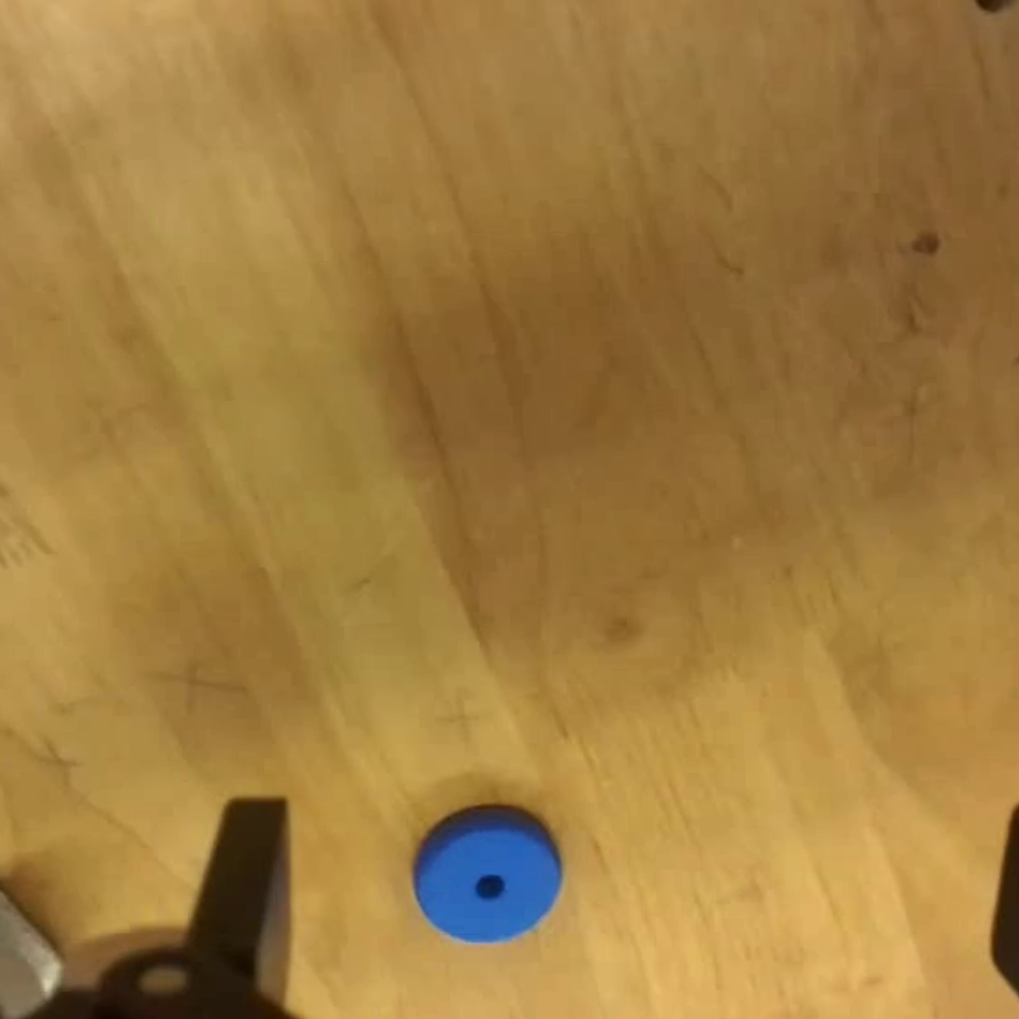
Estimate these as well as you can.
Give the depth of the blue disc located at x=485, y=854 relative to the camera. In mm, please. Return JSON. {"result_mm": 333}
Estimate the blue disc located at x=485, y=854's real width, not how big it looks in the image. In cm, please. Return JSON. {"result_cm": 3.7}
